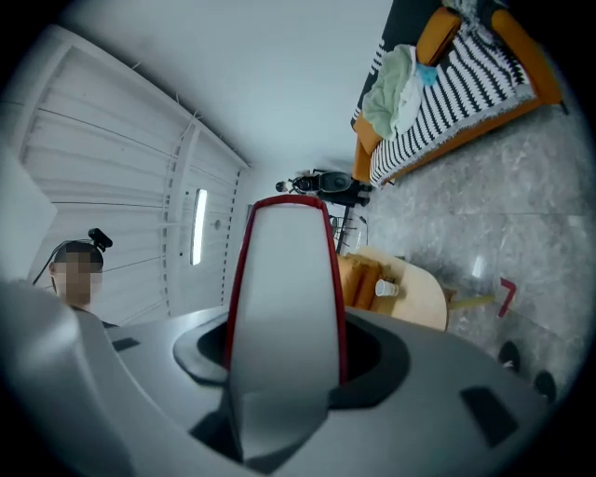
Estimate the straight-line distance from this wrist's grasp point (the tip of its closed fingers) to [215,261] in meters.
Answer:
3.681

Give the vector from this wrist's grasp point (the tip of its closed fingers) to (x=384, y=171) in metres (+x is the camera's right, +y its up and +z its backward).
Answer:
(0.829, 0.656, -0.945)

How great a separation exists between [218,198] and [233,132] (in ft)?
4.595

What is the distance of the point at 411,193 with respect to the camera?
3.529 ft

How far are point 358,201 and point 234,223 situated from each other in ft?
9.982

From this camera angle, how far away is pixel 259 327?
0.235 ft

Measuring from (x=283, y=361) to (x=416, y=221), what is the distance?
4.708 ft

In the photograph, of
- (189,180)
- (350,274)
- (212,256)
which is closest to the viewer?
(350,274)

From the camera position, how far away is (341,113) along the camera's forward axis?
3.927 ft

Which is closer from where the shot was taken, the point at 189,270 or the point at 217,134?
the point at 217,134

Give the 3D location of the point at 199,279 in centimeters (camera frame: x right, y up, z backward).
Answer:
(-198.2, -87.0, -269.2)

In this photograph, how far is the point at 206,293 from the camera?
3002mm

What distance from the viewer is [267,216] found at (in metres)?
0.104

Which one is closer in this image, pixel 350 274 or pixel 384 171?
pixel 350 274

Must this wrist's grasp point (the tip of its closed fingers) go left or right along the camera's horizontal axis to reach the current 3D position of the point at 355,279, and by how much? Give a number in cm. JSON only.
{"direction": "right", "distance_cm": 32.4}

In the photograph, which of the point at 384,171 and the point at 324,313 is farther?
the point at 384,171

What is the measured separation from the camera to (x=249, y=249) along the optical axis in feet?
0.310

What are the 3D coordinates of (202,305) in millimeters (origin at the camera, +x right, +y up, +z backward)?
(-2128, -1567, -2890)

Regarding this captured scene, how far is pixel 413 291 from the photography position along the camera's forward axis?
0.438m

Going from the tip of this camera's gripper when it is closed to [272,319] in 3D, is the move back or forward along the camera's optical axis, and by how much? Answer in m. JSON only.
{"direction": "back", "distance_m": 0.033}

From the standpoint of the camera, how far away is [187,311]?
2.337 m

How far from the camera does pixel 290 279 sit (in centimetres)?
8.5

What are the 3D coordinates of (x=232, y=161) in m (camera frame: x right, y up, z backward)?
(-1.372, 1.820, -2.908)

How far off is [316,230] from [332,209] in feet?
10.822

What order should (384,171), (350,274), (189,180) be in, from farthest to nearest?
(189,180) > (384,171) > (350,274)

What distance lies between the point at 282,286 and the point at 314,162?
313.6cm

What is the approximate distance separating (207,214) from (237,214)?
3.544ft
